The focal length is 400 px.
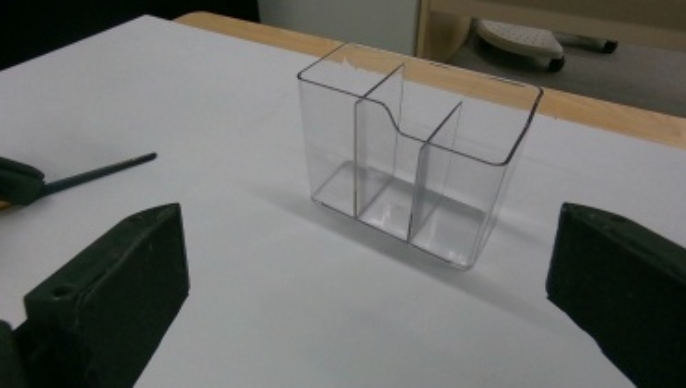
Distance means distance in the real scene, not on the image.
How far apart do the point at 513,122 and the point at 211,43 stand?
436 mm

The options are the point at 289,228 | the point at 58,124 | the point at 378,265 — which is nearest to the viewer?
the point at 378,265

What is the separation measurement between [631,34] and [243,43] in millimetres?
1163

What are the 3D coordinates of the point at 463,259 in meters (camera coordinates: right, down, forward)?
(0.074, 0.040, 0.250)

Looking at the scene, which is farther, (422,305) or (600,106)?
(600,106)

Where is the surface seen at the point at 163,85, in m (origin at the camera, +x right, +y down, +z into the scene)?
(-0.203, -0.122, 0.446)

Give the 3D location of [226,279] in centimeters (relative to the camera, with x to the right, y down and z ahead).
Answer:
(-7.4, 5.4, 25.2)

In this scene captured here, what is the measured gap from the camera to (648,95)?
152.6cm

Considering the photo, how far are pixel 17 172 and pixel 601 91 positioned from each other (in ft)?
5.926

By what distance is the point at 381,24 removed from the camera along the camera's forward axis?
58.45 inches

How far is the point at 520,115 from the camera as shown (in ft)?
0.759

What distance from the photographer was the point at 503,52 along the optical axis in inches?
71.72

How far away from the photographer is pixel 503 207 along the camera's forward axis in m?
0.294

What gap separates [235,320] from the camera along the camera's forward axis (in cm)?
23.1

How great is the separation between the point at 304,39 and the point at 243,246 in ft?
1.301

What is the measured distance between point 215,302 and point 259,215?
7.5cm

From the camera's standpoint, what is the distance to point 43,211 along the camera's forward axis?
301 mm

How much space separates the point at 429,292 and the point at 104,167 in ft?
0.922

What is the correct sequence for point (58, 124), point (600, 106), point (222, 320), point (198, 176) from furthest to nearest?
point (600, 106), point (58, 124), point (198, 176), point (222, 320)

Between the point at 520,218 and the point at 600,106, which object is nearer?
the point at 520,218

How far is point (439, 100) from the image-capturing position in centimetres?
25.8

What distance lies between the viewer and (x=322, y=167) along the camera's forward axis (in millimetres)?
274
